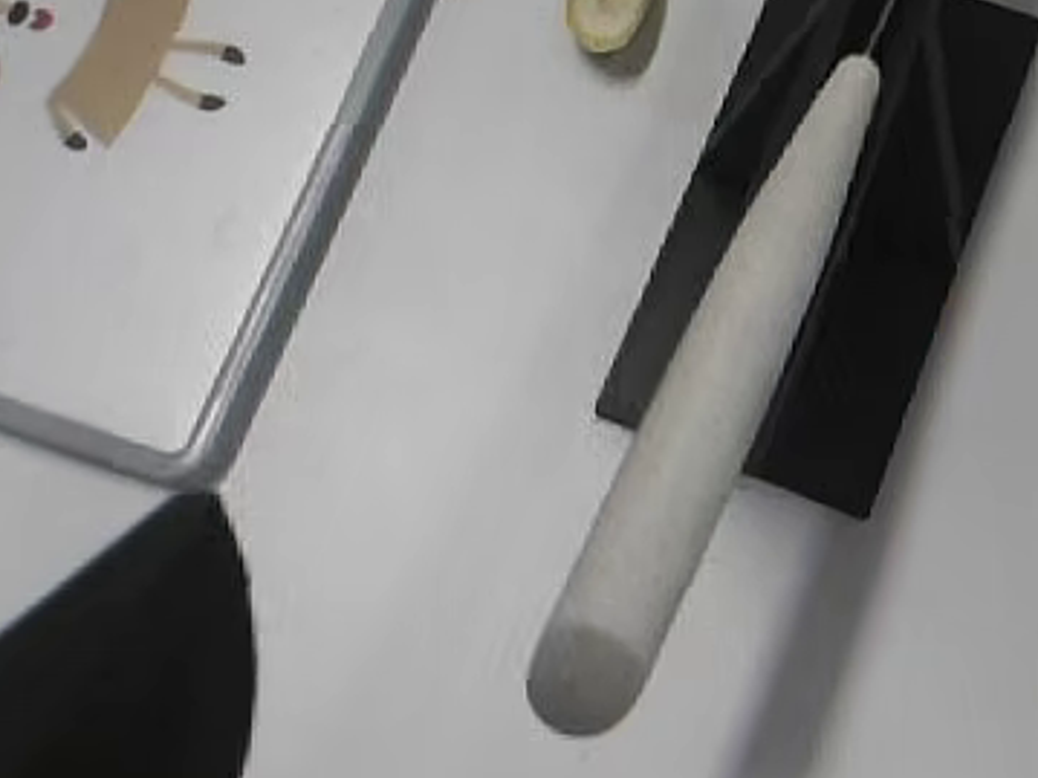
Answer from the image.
> What's the end-to-end length of the knife handle? Measure in centimeters. Roughly is fine. Just the number.
13
> Planning a pinch grasp: is the knife handle narrower than the 4 cm finger gap? Yes or no?
Yes.
> The knife handle — depth? Measure in centimeters. Roughly is fine. Just the number.
23
